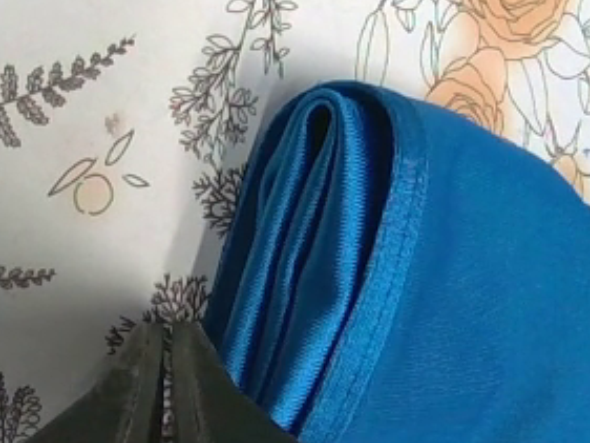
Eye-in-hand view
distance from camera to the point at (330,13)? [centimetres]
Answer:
16.9 cm.
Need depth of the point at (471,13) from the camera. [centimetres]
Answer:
19.2 cm.
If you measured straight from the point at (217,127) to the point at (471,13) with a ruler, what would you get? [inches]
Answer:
2.8 in.
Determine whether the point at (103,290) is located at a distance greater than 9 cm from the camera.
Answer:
Yes.
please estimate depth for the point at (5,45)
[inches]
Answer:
5.1 in.
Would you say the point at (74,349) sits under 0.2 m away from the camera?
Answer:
Yes.
